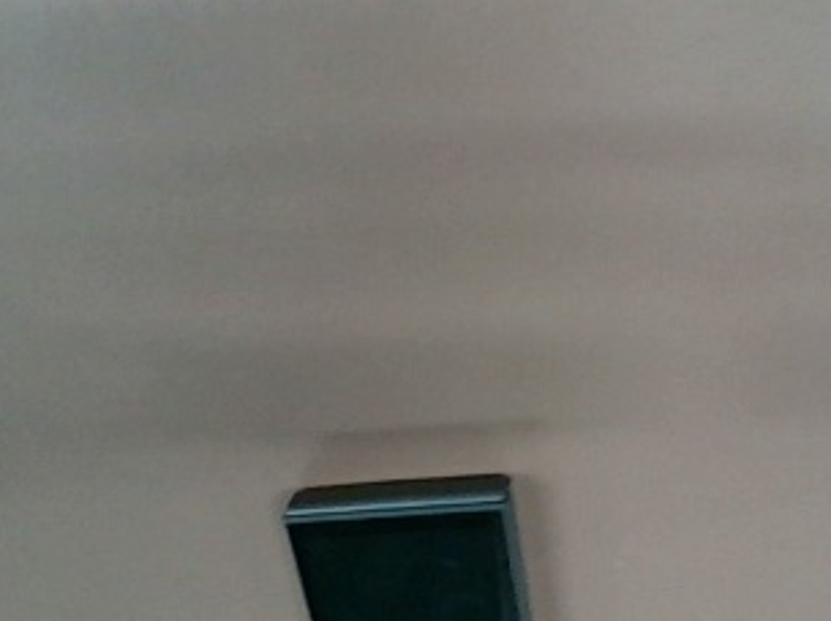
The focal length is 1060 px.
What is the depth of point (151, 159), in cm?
30.6
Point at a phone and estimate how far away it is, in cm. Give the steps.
Pixel: (415, 597)
Edge pixels: (310, 607), (525, 589)
Apparent size = √((525 - 310)² + (607 - 589)²) = 216 px
Physical size ≈ 7.1 cm
Depth = focal length · physical size / apparent size = 1060 · 7.1 / 216 = 34.8 cm
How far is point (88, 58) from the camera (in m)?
0.296
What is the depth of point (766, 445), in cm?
32.5
